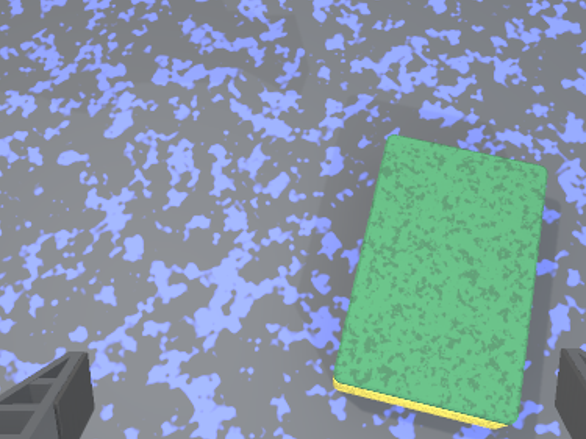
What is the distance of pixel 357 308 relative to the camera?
10.67 inches

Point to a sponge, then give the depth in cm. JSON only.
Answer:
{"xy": [444, 283], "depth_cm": 27.3}

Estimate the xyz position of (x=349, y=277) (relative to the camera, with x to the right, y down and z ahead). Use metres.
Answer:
(0.025, 0.025, 0.306)

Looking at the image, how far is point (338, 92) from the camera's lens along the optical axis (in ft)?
1.110

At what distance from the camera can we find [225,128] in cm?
33.4

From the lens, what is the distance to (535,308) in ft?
0.976

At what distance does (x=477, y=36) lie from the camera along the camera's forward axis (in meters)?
0.346

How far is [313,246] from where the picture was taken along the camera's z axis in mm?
312

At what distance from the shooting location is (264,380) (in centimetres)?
29.2

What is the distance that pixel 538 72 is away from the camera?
338 millimetres
